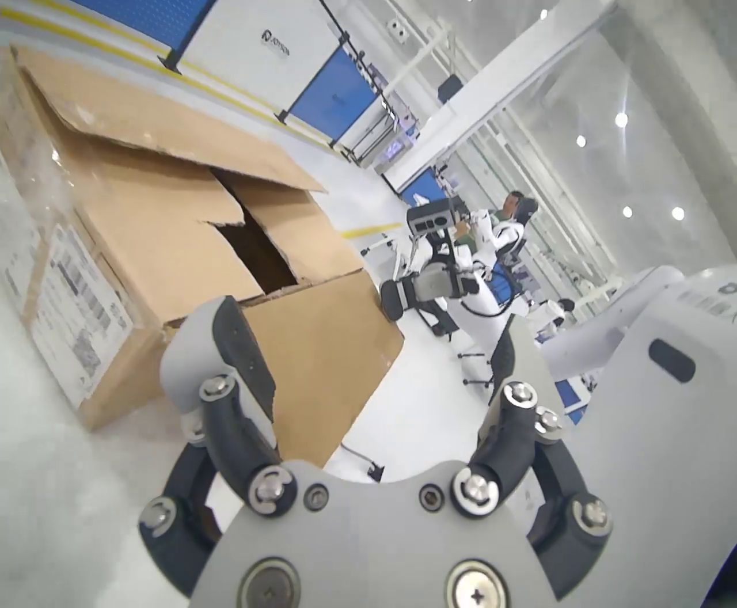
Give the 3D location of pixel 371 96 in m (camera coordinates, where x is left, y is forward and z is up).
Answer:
(0.056, 3.683, 2.853)

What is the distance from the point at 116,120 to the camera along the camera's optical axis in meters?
0.178

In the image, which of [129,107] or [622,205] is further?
[622,205]

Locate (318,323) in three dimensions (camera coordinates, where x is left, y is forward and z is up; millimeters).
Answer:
(52, 256, -18)

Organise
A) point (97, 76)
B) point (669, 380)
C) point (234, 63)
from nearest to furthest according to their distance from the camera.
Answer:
point (97, 76) → point (669, 380) → point (234, 63)

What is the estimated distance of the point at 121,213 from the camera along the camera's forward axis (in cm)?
16.1

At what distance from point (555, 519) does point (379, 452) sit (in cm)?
152.8

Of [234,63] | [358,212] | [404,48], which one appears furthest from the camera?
[404,48]

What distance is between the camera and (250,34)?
198.9cm

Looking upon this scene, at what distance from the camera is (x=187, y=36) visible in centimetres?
173.9

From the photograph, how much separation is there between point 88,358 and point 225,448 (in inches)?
7.61

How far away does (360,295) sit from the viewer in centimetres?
35.0

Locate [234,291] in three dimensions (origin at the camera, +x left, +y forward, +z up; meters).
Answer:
(0.101, 0.195, 0.009)

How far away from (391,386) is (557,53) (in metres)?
6.430

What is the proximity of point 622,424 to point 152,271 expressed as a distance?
44.3cm

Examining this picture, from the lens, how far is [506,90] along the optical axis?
16.149 feet

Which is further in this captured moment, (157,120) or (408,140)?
(408,140)

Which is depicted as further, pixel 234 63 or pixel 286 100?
pixel 286 100

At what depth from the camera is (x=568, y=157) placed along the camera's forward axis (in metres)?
6.163

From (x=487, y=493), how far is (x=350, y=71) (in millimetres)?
4007

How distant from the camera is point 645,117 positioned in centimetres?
466.7

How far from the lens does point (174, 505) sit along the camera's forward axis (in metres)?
0.064

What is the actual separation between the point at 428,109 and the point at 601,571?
727.5 cm
